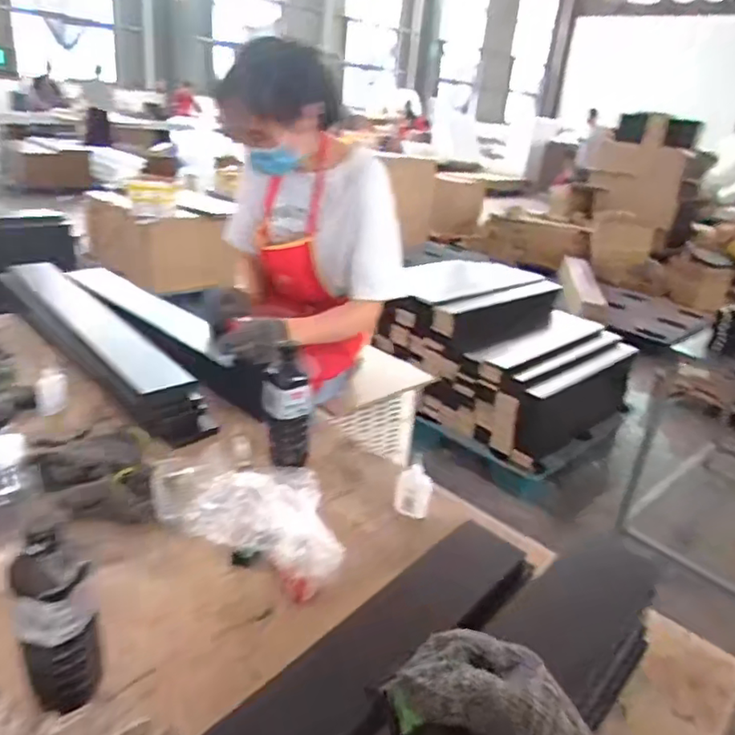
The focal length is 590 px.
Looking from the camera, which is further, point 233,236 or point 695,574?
point 695,574

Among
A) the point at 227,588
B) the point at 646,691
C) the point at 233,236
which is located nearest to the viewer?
the point at 646,691

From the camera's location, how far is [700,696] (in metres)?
0.62

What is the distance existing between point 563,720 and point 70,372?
0.98 m

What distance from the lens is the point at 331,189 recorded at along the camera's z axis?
48.94 inches

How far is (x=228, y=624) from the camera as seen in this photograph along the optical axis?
659 millimetres

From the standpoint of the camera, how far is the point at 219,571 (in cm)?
72.2

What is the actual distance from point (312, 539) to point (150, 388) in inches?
15.93

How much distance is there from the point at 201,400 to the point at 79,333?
28.3 cm

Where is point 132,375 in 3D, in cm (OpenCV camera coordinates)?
(-37.8, 1.4, 95.1)

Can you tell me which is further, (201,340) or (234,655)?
(201,340)

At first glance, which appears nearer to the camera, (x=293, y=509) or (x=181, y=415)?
(x=293, y=509)

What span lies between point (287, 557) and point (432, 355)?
155.8 centimetres

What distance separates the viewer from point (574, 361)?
109.13 inches

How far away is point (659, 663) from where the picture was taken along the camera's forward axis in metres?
0.63

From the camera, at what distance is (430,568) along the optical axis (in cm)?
75.1

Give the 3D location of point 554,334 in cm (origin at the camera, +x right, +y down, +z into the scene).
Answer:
(90.0, -16.0, 283.7)

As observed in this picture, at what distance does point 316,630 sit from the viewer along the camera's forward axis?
653 mm

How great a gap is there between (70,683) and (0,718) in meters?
0.07

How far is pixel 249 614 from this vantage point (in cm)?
67.0

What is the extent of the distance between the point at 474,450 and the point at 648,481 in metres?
0.88

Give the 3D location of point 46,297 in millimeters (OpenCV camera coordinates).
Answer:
(-653, -143, 1203)

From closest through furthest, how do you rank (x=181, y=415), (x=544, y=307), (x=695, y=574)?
(x=181, y=415) → (x=695, y=574) → (x=544, y=307)
